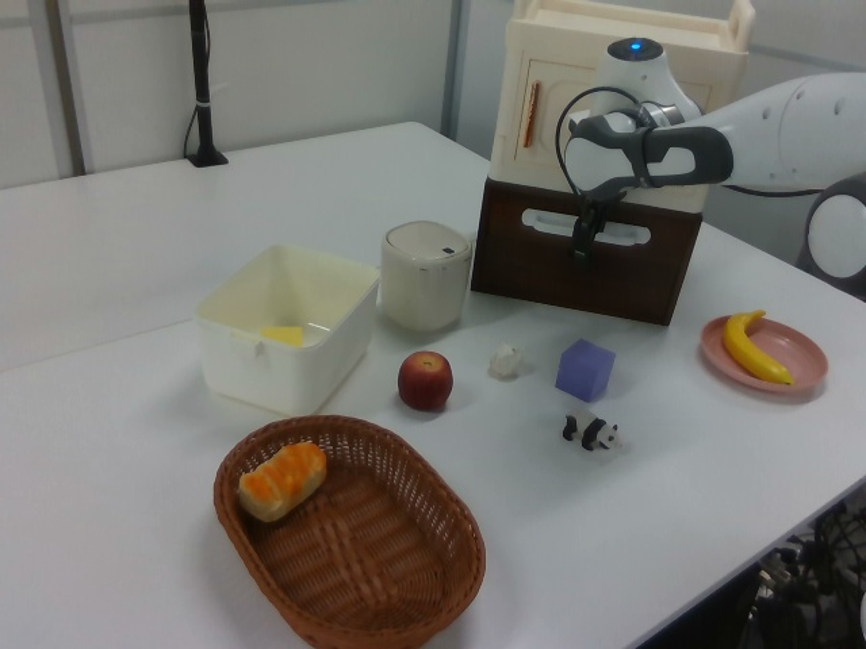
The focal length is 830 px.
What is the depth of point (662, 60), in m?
1.012
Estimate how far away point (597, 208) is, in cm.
119.2
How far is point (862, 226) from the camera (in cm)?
64.5
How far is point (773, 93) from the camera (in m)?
0.801
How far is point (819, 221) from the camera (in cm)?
68.6
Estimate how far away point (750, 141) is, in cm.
80.7
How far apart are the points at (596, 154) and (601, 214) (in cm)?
26.1
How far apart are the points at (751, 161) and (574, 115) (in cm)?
40.6
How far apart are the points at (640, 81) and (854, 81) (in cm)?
31.4
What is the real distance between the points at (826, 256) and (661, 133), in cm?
26.7
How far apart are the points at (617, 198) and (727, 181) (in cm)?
33.8
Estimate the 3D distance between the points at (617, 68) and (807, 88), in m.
0.290
